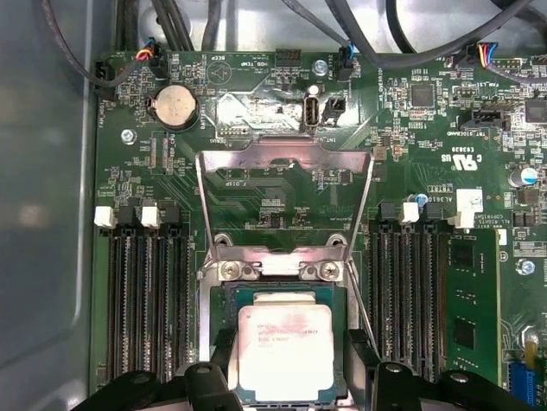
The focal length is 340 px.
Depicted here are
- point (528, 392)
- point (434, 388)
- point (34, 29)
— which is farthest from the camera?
point (528, 392)

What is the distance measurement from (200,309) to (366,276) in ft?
0.265

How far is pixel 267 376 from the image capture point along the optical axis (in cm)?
15.5

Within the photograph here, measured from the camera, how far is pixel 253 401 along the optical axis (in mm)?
157

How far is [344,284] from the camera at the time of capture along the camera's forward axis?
0.533 ft

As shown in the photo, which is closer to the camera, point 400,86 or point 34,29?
point 34,29

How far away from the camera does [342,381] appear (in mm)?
161

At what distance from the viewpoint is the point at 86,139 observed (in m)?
0.163

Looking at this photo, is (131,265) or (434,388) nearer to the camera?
(434,388)

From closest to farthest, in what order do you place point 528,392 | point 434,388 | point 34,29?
1. point 434,388
2. point 34,29
3. point 528,392

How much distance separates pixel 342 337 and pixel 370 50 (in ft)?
0.428

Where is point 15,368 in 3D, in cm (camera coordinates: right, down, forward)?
(-9.0, 5.6, 11.7)

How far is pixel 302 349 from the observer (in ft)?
0.508

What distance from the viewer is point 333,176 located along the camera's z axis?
16.9 cm

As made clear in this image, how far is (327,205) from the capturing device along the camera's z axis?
16.7 centimetres

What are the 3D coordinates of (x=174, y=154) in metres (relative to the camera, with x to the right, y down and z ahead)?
(-0.049, -0.025, 0.168)

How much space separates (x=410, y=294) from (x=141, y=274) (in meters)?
0.128

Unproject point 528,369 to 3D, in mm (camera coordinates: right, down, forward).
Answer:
(117, 75, 156)

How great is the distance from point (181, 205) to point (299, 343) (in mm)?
85

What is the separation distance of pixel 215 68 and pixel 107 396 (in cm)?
14.5

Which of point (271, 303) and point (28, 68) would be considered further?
point (271, 303)

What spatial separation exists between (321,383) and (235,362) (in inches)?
1.81

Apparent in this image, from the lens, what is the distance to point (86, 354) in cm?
16.0
